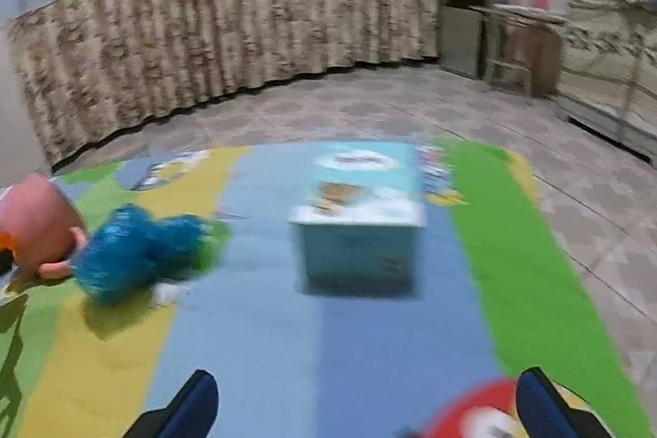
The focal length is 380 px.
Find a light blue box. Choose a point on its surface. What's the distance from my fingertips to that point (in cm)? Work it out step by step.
Where the fingertips would meet: at (368, 366), depth ≈ 12.9 cm
Light blue box: at (358, 222), depth ≈ 20.7 cm
Forward = object depth - fingertip depth = 20.7 - 12.9 = 7.8 cm
Right of the fingertips ≈ -0.5 cm
Down from the fingertips ≈ -5.8 cm
Total distance = sqrt(forward^2 + right^2 + down^2) = sqrt(7.8^2 + (-0.5)^2 + (-5.8)^2) = 9.7 cm
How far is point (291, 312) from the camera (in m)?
0.216
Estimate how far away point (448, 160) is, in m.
0.346
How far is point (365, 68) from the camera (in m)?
2.529
